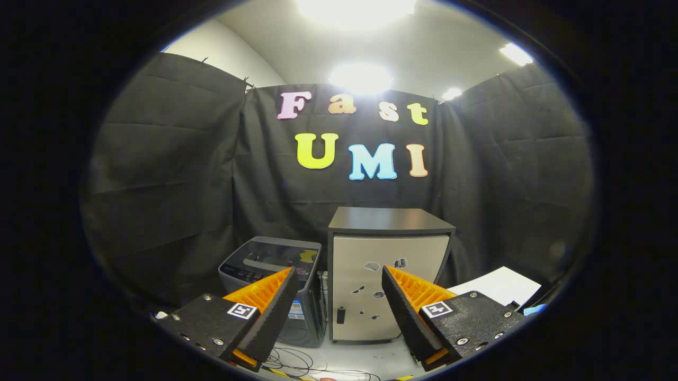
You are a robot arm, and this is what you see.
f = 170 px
Would you say the point at x=235, y=231 or the point at x=413, y=228 is farther from the camera?
The point at x=235, y=231

Would you say the point at x=402, y=174 or the boxy cabinet at x=360, y=251 is farther from the camera?
The point at x=402, y=174

Would you say the point at x=315, y=71 or the point at x=218, y=133 is farther from the camera?
The point at x=315, y=71

Would you say the point at x=333, y=244 or the point at x=256, y=160 is farther from the camera?
The point at x=256, y=160

dist the boxy cabinet at x=360, y=251 to the point at x=315, y=71? No need to be exact. Say it as you would aloud.
Two thousand eight hundred twenty-nine millimetres

From the point at x=256, y=160, how far is the point at x=413, y=228? No need to be exact. Say it as you would aloud.
One thousand one hundred nine millimetres

I'd like to know the distance between the point at x=333, y=244 and the point at x=402, y=174. No need to be exact. Say it as you would aloud.
Nine hundred eighty-six millimetres

